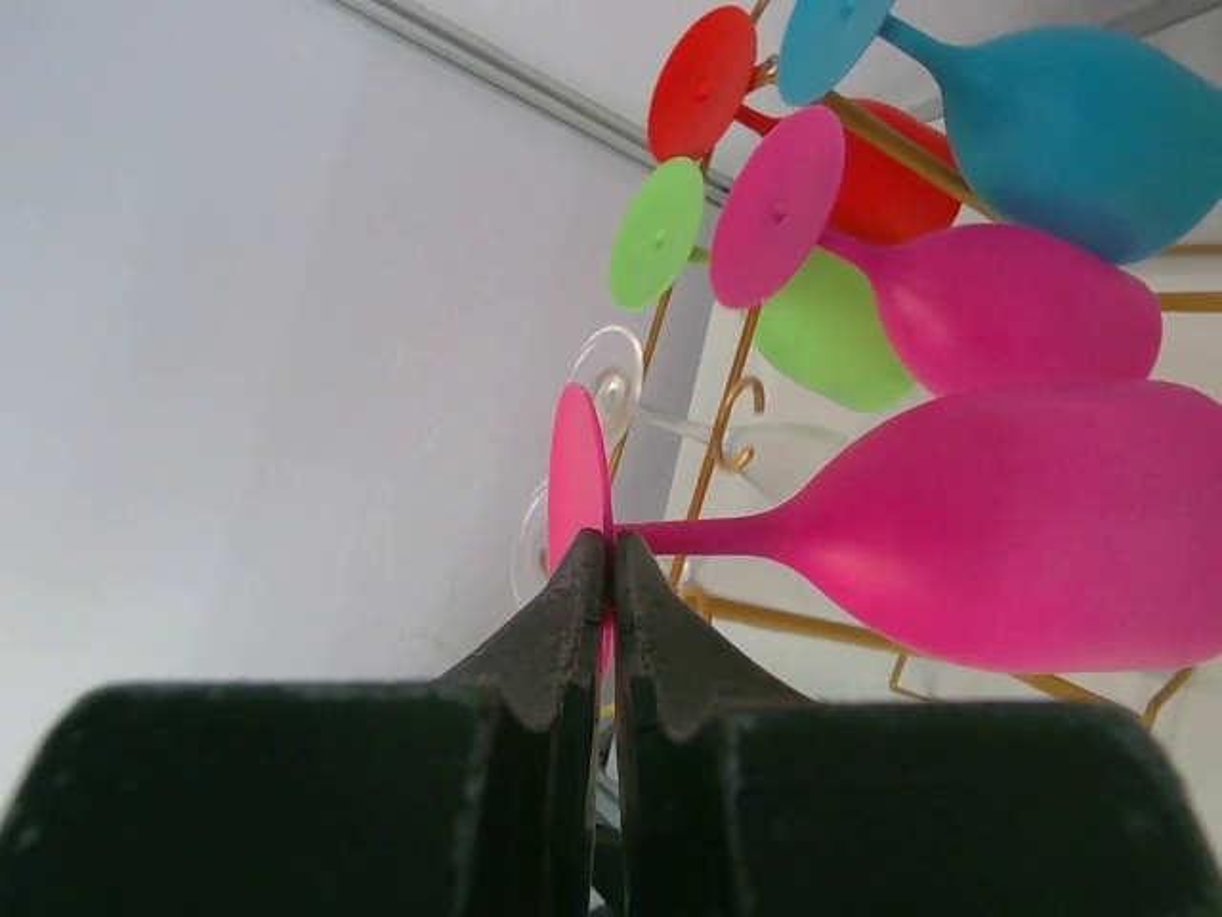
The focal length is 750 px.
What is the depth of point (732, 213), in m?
0.296
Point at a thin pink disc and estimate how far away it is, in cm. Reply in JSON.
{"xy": [783, 195], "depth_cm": 26.9}
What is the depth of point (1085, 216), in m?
0.293
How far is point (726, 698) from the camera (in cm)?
7.2
